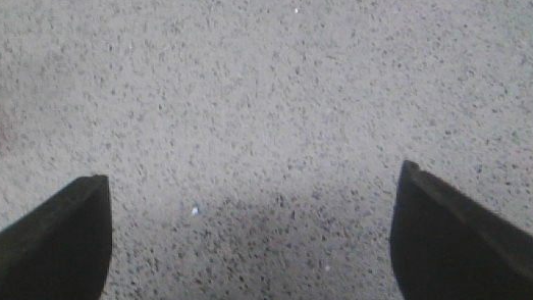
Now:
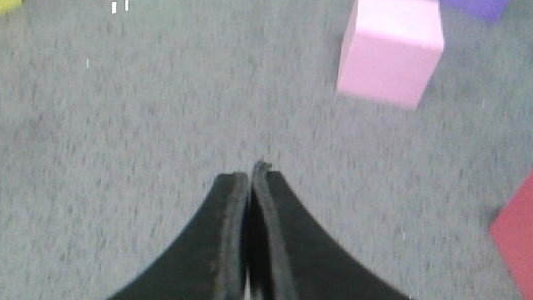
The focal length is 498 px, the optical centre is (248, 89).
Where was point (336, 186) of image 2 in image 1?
[380, 91]
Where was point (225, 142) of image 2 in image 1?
[256, 55]
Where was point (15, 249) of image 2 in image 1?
hidden
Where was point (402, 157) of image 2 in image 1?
[454, 49]
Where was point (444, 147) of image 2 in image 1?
[505, 30]
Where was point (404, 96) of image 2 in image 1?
out of view
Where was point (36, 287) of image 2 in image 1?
hidden
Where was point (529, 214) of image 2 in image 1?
out of view
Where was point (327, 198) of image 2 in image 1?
[370, 106]
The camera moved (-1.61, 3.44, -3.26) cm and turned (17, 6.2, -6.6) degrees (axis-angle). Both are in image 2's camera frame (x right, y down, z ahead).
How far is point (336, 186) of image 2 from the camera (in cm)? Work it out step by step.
Match in image 1: (380, 91)
Lens distortion: small
Corrected for the turn = (380, 91) rotated by (-17, -6.2, 6.6) degrees = (319, 254)
Shift in y = 254 - 186 = 68 px
Pixels from centre = 254 - 89 = 165 px
Depth = (focal length * move down - pixels from centre * move ahead) / shift = (498 * 3.44 - 165 * (-3.26)) / 68 = (1713.12 - (-537.9)) / 68 = 2251.02 / 68 = 33.1 cm
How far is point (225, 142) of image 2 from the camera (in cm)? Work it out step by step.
Match in image 1: (256, 55)
Lens distortion: small
Corrected for the turn = (256, 55) rotated by (-17, -6.2, 6.6) degrees = (196, 203)
Shift in y = 203 - 142 = 61 px
Pixels from centre = 203 - 89 = 114 px
Depth = (focal length * move down - pixels from centre * move ahead) / shift = (498 * 3.44 - 114 * (-3.26)) / 61 = (1713.12 - (-371.64)) / 61 = 2084.76 / 61 = 34.2 cm
